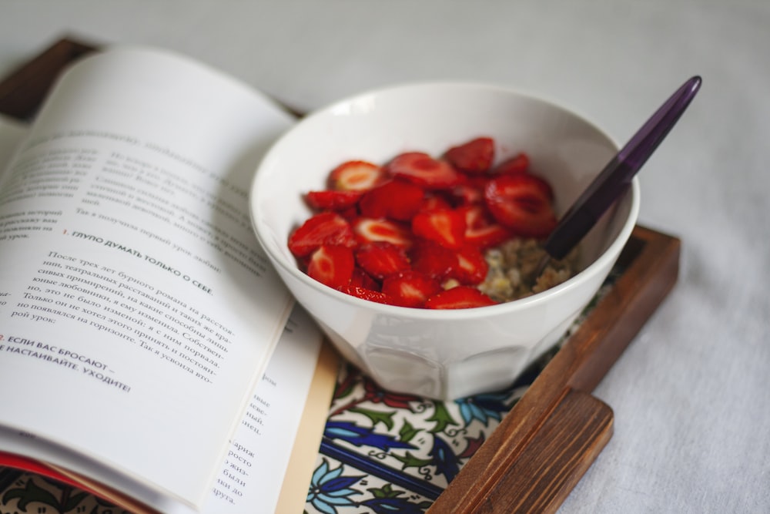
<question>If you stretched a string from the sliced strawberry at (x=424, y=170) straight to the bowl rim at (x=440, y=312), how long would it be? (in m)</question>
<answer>0.110 m or so.</answer>
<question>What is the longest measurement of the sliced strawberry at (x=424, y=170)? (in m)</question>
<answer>About 0.034 m.</answer>
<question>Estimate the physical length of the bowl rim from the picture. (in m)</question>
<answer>0.141 m or so.</answer>
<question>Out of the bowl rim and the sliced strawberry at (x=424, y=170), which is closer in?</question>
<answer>Looks like the bowl rim.</answer>
